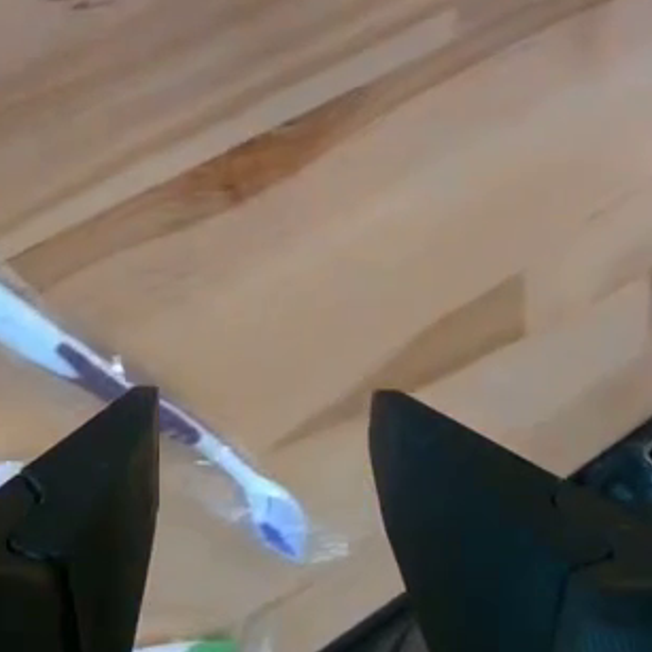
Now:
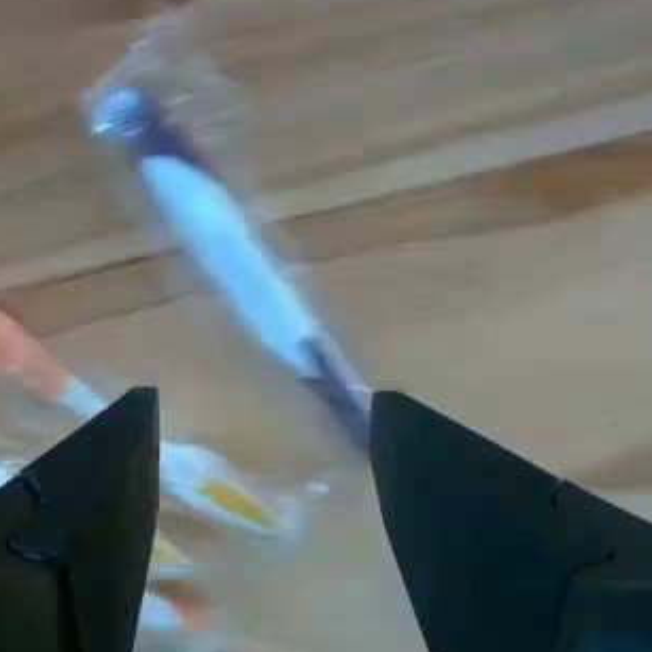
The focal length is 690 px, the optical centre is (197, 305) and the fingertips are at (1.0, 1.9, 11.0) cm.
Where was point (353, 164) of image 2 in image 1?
[52, 201]
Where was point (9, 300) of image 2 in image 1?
out of view
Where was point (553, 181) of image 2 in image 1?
[220, 178]
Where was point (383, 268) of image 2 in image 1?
[106, 276]
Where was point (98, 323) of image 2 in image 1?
out of view
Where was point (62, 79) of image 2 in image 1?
out of view
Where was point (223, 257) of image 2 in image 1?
out of view
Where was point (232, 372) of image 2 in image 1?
[10, 391]
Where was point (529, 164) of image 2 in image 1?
[196, 170]
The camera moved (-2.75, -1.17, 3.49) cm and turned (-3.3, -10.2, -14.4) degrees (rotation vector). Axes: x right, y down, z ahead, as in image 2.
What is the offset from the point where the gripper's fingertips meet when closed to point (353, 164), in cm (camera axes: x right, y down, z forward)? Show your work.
Same point in image 1: (52, 201)
Lens distortion: small
Corrected for the turn = (52, 201) rotated by (3.3, 10.2, 14.4) degrees = (210, 145)
Disparity in x = 210 - 353 = -143 px
Pixels from centre = 210 - 197 = 13 px
Depth = (focal length * move right - pixels from centre * move ahead) / disparity = (690 * (-2.75) - 13 * 3.49) / (-143) = (-1897.5 - 45.37) / (-143) = -1942.87 / (-143) = 13.6 cm
Right of the camera = (x - centre x) * depth / focal length = (353 - 197) * 13.6 / 690 = 3.1 cm
Down from the camera = (y - centre y) * depth / focal length = (164 - 305) * 13.6 / 690 = -2.8 cm
From the fingertips = (right, down, depth) - fingertips = (3.1, -2.8, 13.6) - (1.0, 1.9, 11.0) = (2.1, -4.7, 2.6) cm
Between the fingers? no
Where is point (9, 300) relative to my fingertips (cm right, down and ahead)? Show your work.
Same point in image 1: out of view, so can't triangulate
Estimated depth: about 13.7 cm
Right of the camera = (x - centre x) * depth / focal length = (9 - 197) * 13.7 / 690 = -3.7 cm
Down from the camera = (y - centre y) * depth / focal length = (300 - 305) * 13.7 / 690 = -0.1 cm
From the fingertips = (right, down, depth) - fingertips = (-3.7, -0.1, 13.7) - (1.0, 1.9, 11.0) = (-4.7, -2.0, 2.7) cm
Between the fingers? no
